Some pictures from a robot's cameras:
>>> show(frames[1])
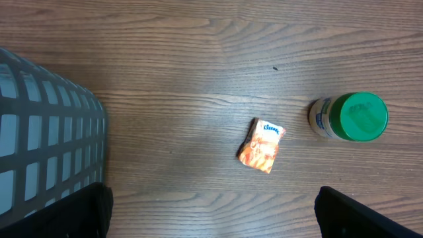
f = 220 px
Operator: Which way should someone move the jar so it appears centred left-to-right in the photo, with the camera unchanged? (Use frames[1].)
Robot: left
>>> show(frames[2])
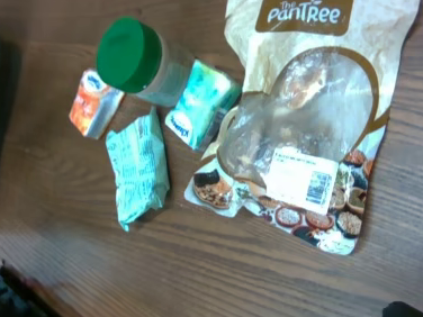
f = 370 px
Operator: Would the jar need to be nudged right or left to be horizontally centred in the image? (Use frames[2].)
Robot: right
